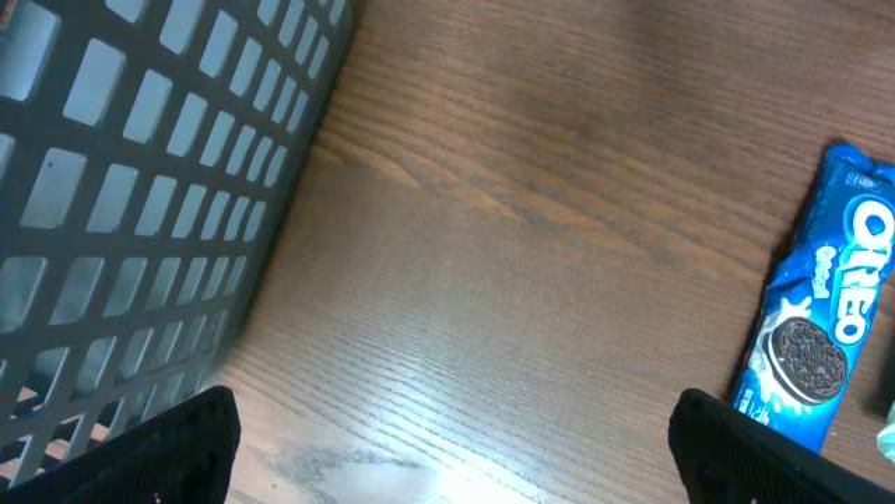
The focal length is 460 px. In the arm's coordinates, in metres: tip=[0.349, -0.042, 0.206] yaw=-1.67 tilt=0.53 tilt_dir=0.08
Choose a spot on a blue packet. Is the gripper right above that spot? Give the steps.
Blue packet: at (821, 294)
Spot straight below the gripper: (482, 322)
Gap right in the picture ~ 0.197 m
Gap up in the picture ~ 0.023 m
Picture right, in the arm's axes = (cos(yaw), sin(yaw)) = (cos(-1.67), sin(-1.67)) = (-0.099, -0.995)
Picture up, in the arm's axes = (-sin(yaw), cos(yaw)) = (0.995, -0.099)
Move = gap right * picture right + gap up * picture up = 0.197 * (-0.099, -0.995) + 0.023 * (0.995, -0.099) = (0.003, -0.198) m
Target = tip + move = (0.349, -0.042) + (0.003, -0.198) = (0.352, -0.240) m
Distance to move = sqrt(0.003**2 + (-0.198)**2) = 0.198 m
Lined up (within 0.02 m)? 0.198 >= 0.02, so no
